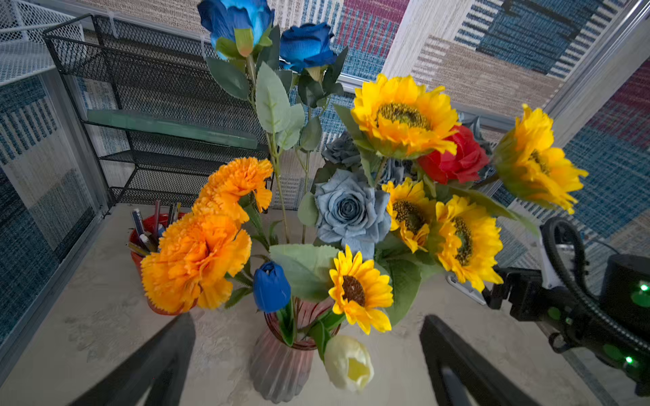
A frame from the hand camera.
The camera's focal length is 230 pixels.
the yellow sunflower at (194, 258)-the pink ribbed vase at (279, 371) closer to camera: the yellow sunflower
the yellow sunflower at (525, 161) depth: 183 millimeters
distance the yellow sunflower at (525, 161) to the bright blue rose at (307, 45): 225 millimeters
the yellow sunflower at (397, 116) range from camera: 197 millimeters
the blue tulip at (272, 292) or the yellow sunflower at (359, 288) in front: the blue tulip
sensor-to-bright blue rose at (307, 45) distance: 243 millimeters
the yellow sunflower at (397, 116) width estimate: 85 millimeters
